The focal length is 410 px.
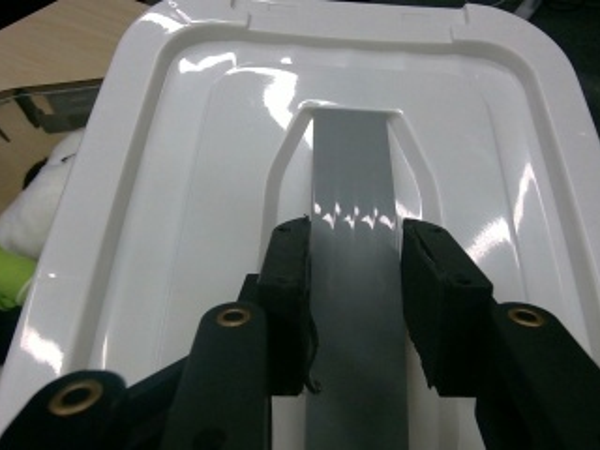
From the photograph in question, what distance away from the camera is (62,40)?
0.512 m

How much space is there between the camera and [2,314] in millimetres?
294

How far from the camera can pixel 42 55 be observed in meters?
0.494

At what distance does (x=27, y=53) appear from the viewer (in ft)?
1.638

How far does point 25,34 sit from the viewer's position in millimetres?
523

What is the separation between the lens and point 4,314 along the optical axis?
29.4cm

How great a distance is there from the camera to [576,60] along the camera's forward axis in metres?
1.501

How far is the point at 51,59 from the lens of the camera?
1.608 ft

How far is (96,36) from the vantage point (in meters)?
0.512
